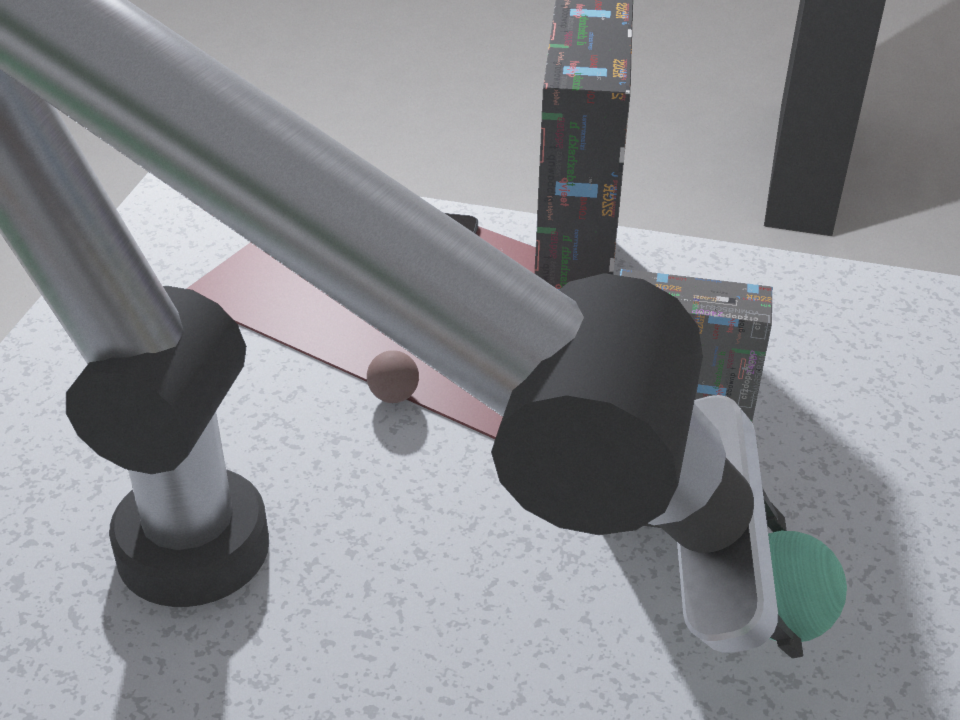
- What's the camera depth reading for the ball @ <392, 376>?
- The depth is 0.930 m.
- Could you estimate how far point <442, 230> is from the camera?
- It's roughly 0.532 m from the lens.
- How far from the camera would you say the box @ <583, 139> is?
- It's about 0.881 m away.
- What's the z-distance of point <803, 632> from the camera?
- Its depth is about 0.700 m.
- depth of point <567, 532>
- It's 0.861 m away.
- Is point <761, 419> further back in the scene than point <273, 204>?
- Yes
